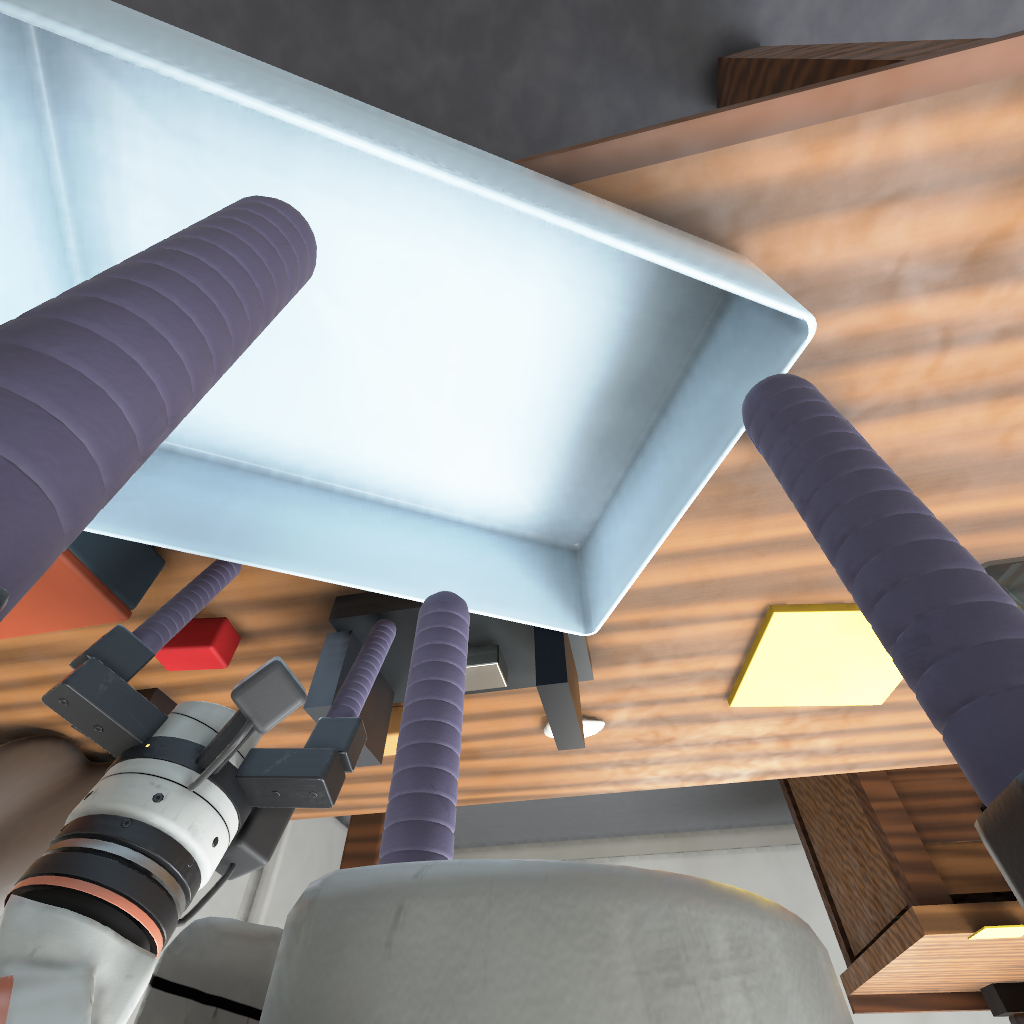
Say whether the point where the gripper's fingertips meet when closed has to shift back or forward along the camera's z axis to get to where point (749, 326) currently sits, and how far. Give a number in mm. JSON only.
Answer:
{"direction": "forward", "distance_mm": 89}

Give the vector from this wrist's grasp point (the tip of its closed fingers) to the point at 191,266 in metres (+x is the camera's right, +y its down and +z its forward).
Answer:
(-0.039, -0.013, -0.072)

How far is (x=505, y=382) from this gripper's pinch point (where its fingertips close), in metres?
0.15

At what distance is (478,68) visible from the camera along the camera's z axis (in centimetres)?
78.3

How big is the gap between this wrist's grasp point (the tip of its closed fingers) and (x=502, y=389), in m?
0.15

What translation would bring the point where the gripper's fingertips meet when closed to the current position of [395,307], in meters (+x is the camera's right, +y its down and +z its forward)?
(-0.055, -0.080, 0.117)

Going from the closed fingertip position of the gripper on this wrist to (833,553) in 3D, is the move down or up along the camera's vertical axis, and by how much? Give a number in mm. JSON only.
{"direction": "down", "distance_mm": 26}

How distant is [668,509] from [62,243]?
300 mm

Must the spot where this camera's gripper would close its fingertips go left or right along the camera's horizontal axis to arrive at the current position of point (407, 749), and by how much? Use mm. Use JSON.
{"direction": "left", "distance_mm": 25}

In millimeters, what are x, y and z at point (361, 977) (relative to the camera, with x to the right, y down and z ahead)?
(-9, 29, 33)

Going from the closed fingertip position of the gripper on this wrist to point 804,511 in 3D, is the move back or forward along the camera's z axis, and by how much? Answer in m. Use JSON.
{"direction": "back", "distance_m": 0.039}

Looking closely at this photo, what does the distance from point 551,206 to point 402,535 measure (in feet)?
0.66

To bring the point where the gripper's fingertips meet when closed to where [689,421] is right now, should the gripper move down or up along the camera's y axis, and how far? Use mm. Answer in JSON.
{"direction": "up", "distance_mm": 25}

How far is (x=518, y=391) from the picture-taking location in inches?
11.24

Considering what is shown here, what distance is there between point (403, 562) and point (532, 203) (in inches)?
7.80

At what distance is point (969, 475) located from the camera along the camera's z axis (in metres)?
0.33

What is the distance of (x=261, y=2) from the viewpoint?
737 mm

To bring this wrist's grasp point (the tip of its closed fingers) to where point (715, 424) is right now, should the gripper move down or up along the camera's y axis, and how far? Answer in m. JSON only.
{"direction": "up", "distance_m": 0.020}

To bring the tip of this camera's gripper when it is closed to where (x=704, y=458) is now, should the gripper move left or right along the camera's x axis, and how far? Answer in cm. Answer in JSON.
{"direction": "right", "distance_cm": 8.8}

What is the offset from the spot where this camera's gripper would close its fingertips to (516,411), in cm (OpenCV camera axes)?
(0.4, -3.7, 15.4)
